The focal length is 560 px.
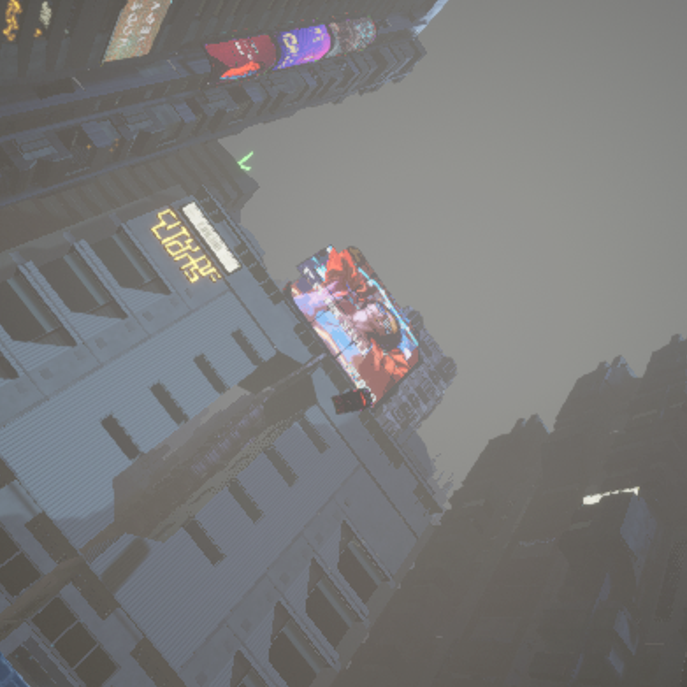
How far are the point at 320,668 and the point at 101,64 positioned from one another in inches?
2497

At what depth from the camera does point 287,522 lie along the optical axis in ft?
190

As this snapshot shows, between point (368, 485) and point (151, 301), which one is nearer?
point (151, 301)

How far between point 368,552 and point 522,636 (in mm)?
17714

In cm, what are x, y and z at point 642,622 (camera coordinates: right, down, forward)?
(2495, 2362, 4733)

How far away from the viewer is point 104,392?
5146cm

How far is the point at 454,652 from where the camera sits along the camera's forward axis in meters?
57.5

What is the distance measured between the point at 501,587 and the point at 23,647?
1876 inches

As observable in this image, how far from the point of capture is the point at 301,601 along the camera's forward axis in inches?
2180

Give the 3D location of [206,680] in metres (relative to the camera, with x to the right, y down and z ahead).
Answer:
(-12.11, 29.74, 46.90)

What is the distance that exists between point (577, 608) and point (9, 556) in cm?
4769

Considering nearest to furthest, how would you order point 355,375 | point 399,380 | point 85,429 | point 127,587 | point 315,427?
point 127,587
point 85,429
point 315,427
point 355,375
point 399,380

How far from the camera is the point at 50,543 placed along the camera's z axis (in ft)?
152

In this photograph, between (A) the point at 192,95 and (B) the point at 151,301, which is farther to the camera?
(A) the point at 192,95

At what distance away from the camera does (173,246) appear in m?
62.6

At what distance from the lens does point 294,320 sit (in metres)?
69.5

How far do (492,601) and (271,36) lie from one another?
71.6m

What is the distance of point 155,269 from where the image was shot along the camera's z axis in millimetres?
60066

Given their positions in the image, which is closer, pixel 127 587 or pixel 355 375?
pixel 127 587

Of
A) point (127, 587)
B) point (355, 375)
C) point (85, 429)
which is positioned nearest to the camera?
point (127, 587)

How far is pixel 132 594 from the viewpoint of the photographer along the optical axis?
46007 mm

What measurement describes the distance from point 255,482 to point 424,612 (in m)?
25.9

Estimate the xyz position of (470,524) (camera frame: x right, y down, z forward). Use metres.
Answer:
(16.44, 24.02, 73.62)
